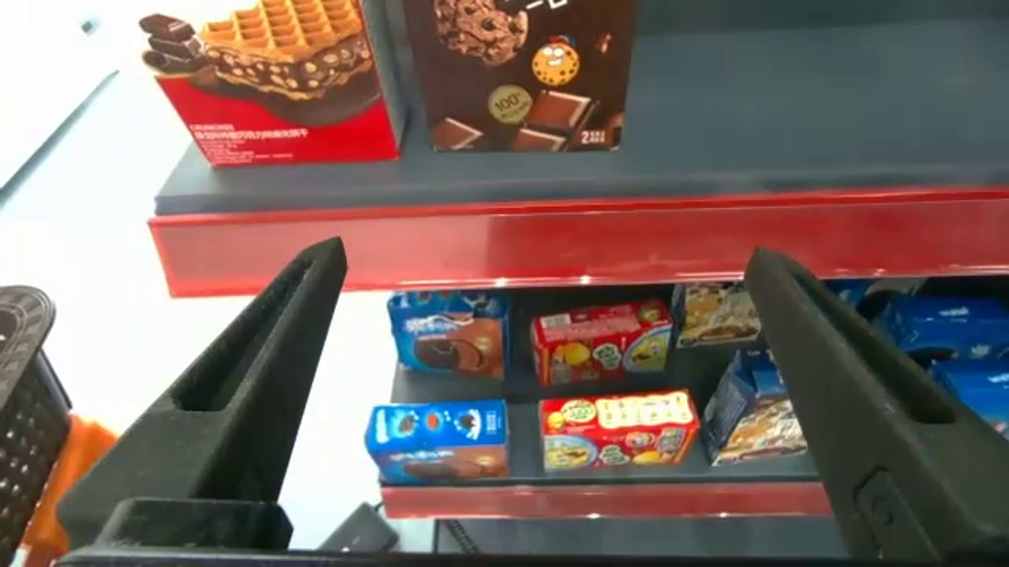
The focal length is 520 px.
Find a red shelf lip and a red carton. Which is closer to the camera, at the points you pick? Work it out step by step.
Red shelf lip: pixel (894, 230), depth ≈ 22.1 cm
Red carton: pixel (604, 430), depth ≈ 48.2 cm
Compare the depths: 22.1 < 48.2
Closer: red shelf lip
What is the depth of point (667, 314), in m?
0.553
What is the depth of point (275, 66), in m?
0.208
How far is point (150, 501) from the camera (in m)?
0.063
